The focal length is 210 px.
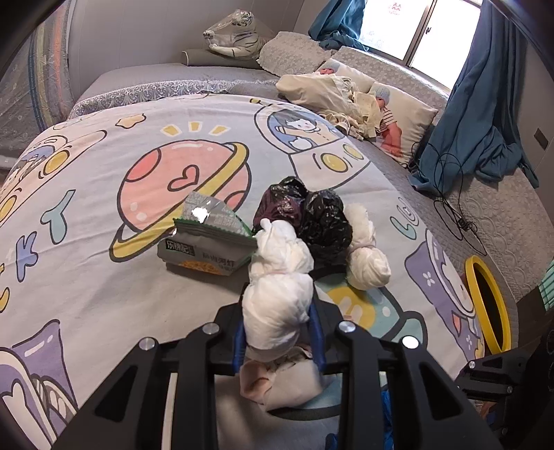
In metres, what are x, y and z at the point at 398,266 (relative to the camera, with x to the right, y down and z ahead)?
(0.135, 0.034, 0.207)

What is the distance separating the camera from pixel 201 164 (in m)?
0.227

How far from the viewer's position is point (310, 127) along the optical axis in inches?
14.70

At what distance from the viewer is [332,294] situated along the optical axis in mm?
169

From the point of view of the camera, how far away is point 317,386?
0.092 metres

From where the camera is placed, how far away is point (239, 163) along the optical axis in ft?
0.802

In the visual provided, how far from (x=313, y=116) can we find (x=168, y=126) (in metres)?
0.318

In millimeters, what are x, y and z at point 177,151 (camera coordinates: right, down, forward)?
(-124, -105, 230)

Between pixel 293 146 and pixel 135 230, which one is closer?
pixel 135 230

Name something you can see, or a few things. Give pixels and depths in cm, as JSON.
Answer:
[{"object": "black bag", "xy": [325, 222], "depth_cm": 14.7}]

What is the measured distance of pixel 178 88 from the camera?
849 mm

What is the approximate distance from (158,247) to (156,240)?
0.029 meters

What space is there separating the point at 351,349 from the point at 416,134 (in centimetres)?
108.5

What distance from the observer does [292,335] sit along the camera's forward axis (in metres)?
0.090

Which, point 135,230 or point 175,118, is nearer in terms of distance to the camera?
point 135,230

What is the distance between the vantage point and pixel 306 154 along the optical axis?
29.7cm

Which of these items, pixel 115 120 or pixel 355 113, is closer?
pixel 115 120

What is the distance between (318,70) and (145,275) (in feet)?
4.726
